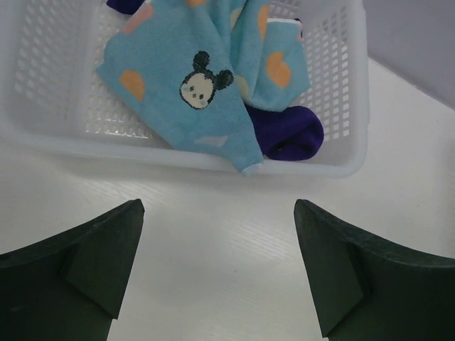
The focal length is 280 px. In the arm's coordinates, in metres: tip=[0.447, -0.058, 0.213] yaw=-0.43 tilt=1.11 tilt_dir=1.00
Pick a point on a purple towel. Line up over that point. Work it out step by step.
Purple towel: pixel (289, 135)
Spot straight below the gripper: (181, 220)
Gap right in the image ≈ 0.113 m
Gap up in the image ≈ 0.095 m
Image right, in the arm's axes = (cos(yaw), sin(yaw)) = (cos(-0.43), sin(-0.43)) = (0.909, -0.417)
Image up, in the arm's axes = (-sin(yaw), cos(yaw)) = (0.417, 0.909)
Move = gap right · image right + gap up · image up = 0.113 · (0.909, -0.417) + 0.095 · (0.417, 0.909) = (0.142, 0.039) m
Goal = tip + move = (0.447, -0.058) + (0.142, 0.039) = (0.589, -0.019) m
Distance to move = √(0.142² + 0.039²) = 0.147 m
Lined up to begin with (within 0.02 m)? 0.147 ≥ 0.02, so no
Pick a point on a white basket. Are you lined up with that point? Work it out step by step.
White basket: pixel (57, 109)
Spot straight below the gripper: (181, 220)
Gap right in the image ≈ -0.136 m
Gap up in the image ≈ 0.112 m
Image right, in the arm's axes = (cos(yaw), sin(yaw)) = (cos(-0.43), sin(-0.43)) = (0.909, -0.417)
Image up, in the arm's axes = (-sin(yaw), cos(yaw)) = (0.417, 0.909)
Move = gap right · image right + gap up · image up = -0.136 · (0.909, -0.417) + 0.112 · (0.417, 0.909) = (-0.077, 0.159) m
Goal = tip + move = (0.447, -0.058) + (-0.077, 0.159) = (0.370, 0.101) m
Distance to move = √((-0.077)² + 0.159²) = 0.177 m
Lined up (within 0.02 m)? 0.177 ≥ 0.02, so no
